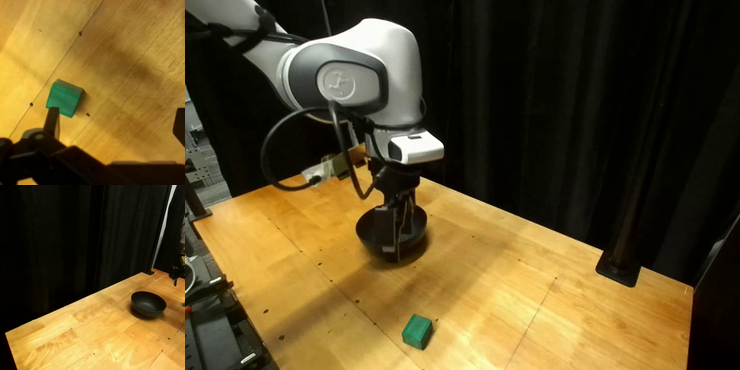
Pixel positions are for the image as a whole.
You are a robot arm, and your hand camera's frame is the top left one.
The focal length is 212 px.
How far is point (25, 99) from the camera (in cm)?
32.1
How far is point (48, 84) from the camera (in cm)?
30.5
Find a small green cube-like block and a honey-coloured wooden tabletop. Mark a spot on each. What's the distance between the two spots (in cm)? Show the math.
Small green cube-like block: at (64, 98), depth ≈ 27.7 cm
Honey-coloured wooden tabletop: at (6, 90), depth ≈ 32.2 cm
Gap in the image plane ≈ 9.2 cm
Depth gap = 32.2 − 27.7 = 4.5 cm
Distance = √(gap in the image plane² + depth gap²) = √(9.2² + 4.5²) = 10.2 cm
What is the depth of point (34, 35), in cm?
28.6
